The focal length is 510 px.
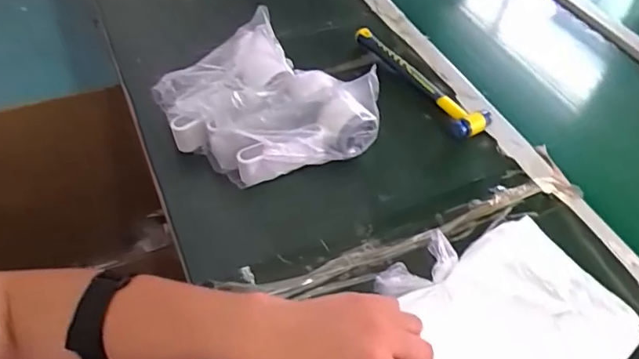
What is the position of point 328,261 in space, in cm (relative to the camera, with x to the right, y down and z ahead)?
(0.9, 8.4, 51.7)

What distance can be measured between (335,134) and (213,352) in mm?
295

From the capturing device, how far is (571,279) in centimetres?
43.5

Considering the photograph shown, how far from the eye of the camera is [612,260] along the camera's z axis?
50.4 cm

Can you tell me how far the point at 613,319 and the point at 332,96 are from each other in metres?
0.352

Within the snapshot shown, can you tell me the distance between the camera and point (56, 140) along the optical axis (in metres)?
0.902

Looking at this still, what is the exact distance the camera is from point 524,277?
438 mm

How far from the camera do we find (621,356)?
15.85 inches

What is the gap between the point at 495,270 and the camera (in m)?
0.444

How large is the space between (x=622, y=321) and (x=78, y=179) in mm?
873

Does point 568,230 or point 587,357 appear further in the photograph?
point 568,230

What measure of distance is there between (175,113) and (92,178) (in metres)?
0.436

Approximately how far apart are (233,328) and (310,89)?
1.063 feet

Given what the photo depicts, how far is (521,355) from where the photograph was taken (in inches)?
16.15

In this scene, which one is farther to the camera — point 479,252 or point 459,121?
point 459,121

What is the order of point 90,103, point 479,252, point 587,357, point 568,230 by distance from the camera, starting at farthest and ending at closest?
point 90,103 > point 568,230 > point 479,252 > point 587,357

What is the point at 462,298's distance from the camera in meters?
0.428

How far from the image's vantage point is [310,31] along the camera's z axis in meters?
0.781

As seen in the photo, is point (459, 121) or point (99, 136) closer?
point (459, 121)

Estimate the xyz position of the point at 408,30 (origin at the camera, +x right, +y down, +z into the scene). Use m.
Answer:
(0.143, -0.236, 0.804)

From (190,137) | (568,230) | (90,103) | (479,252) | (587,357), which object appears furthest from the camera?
(90,103)

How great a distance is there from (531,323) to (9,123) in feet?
2.808

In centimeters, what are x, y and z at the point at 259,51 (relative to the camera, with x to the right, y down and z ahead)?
(-7.1, -15.4, 61.9)
